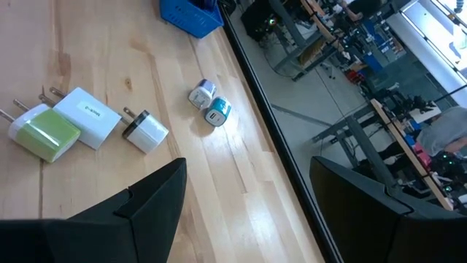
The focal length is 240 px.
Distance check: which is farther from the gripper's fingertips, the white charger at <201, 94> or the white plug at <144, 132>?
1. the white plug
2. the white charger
2
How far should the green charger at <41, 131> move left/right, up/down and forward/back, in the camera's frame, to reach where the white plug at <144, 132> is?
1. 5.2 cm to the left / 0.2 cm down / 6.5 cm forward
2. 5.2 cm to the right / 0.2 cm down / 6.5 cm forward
2
